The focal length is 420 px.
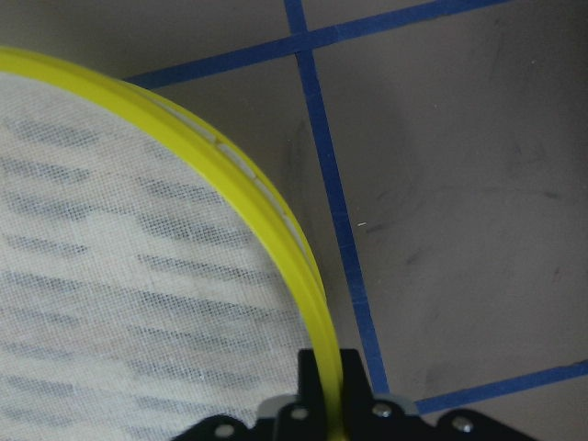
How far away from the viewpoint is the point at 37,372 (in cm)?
17.3

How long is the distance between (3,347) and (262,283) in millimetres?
111

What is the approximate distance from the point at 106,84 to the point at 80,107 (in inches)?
1.31

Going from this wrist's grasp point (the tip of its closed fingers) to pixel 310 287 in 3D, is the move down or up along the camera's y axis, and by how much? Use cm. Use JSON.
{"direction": "up", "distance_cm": 3.9}

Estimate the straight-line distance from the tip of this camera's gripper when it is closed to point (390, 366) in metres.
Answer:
0.125

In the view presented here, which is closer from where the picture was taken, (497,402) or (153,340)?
(153,340)

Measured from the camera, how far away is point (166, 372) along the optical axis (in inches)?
6.63

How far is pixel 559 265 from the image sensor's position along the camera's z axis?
26.5 centimetres

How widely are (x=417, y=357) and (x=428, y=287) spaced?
4.6 centimetres

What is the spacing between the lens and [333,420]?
133 mm

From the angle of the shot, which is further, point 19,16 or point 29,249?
point 19,16

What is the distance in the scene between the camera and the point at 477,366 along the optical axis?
27.0cm

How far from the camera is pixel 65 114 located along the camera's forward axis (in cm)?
14.7

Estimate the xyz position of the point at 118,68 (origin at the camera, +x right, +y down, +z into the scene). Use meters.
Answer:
(-0.107, -0.088, 0.251)

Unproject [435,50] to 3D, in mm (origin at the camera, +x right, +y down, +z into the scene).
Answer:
(80, -100, 252)

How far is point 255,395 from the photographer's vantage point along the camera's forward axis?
0.166 m

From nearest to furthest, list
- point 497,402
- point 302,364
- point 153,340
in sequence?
point 302,364
point 153,340
point 497,402

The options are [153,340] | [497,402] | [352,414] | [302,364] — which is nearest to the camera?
[352,414]

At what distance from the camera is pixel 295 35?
0.821ft

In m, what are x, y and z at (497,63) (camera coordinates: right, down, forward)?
(0.118, -0.092, 0.253)

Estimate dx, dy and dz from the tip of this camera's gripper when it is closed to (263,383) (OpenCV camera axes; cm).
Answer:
(-2.5, 0.5, 0.6)

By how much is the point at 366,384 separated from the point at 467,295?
0.525ft

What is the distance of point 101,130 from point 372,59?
166mm

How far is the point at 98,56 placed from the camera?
0.821 feet

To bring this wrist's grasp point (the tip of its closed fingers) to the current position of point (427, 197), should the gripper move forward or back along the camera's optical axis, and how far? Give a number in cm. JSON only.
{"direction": "forward", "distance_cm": 10.1}

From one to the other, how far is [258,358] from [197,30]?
0.625 ft

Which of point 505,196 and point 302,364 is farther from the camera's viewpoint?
point 505,196
